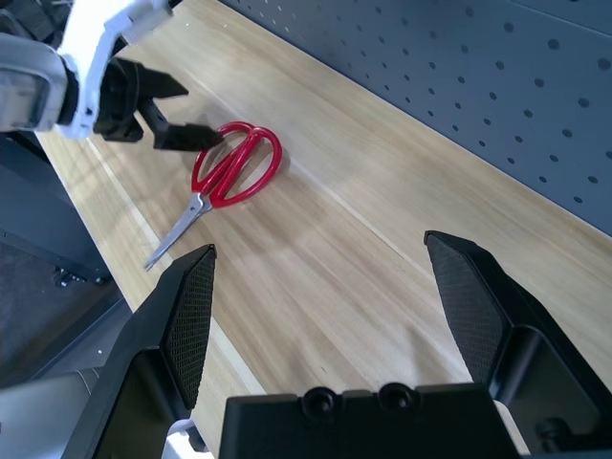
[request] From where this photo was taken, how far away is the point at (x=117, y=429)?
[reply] 0.069 meters.
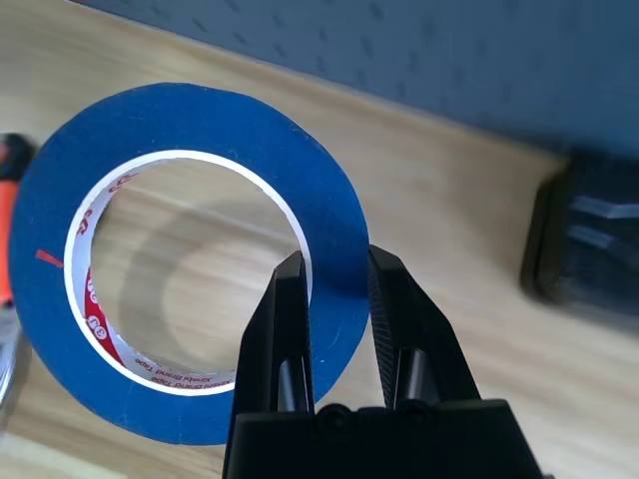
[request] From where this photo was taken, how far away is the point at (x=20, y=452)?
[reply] 0.210 meters.
